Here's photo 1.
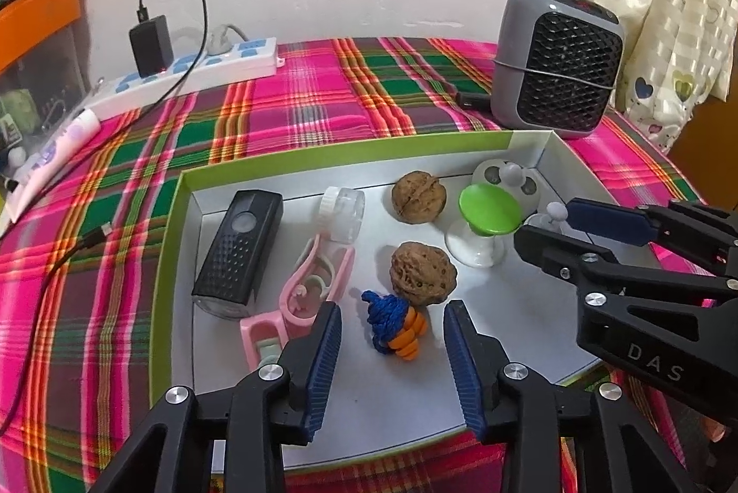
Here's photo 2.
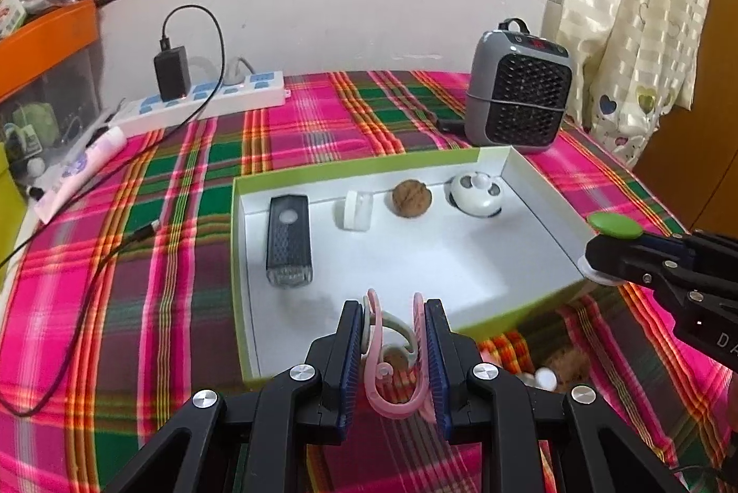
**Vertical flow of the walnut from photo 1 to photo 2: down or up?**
Up

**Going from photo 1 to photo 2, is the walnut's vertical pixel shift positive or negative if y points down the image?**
Negative

